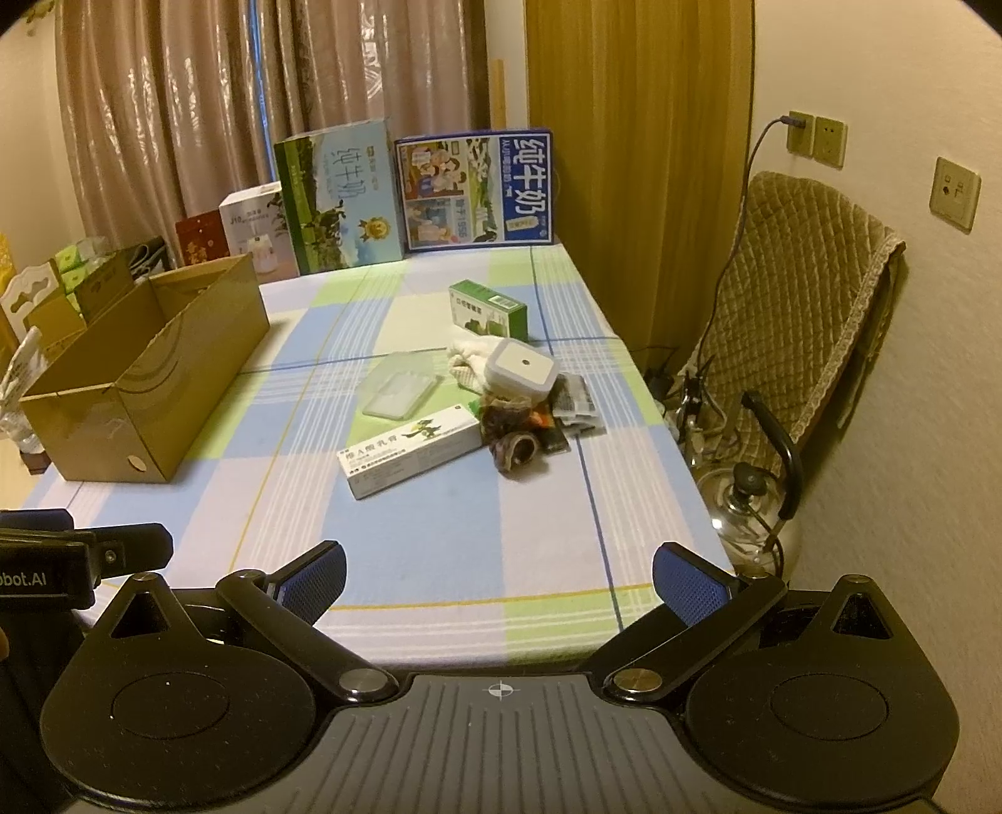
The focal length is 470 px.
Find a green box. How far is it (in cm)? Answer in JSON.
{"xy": [485, 312], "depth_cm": 55.7}
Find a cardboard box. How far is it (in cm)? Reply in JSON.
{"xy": [119, 408], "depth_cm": 34.1}
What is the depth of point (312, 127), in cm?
134.9
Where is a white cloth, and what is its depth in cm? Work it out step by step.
Location: (468, 351)
Endpoints: (460, 386), (476, 334)
Apparent span = √((476 − 460)² + (386 − 334)²) = 54 px
Actual span ≈ 5.8 cm
Distance from the camera = focal length × actual span ÷ apparent span = 470 × 5.8 ÷ 54 = 50.5 cm
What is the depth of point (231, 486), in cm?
40.7
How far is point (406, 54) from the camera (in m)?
1.24
